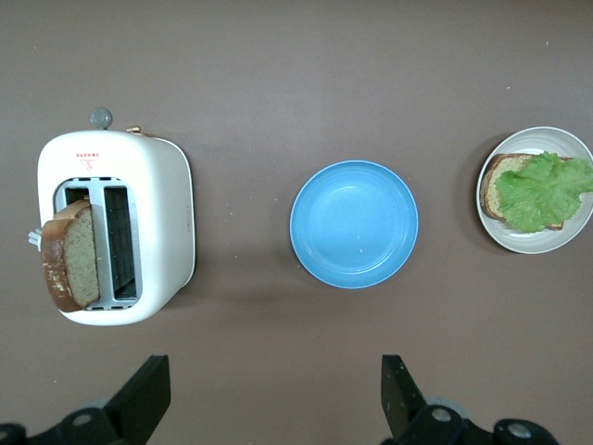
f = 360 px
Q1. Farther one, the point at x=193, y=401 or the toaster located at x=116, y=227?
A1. Comparing the toaster located at x=116, y=227 and the point at x=193, y=401, the more distant object is the point at x=193, y=401.

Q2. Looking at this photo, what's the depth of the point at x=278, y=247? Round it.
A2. In camera coordinates, the point at x=278, y=247 has a depth of 57cm.

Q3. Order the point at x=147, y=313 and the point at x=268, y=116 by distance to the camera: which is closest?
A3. Between the point at x=147, y=313 and the point at x=268, y=116, the one that comes first in depth is the point at x=147, y=313.

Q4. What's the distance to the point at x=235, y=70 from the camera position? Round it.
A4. The distance from the camera to the point at x=235, y=70 is 53cm.

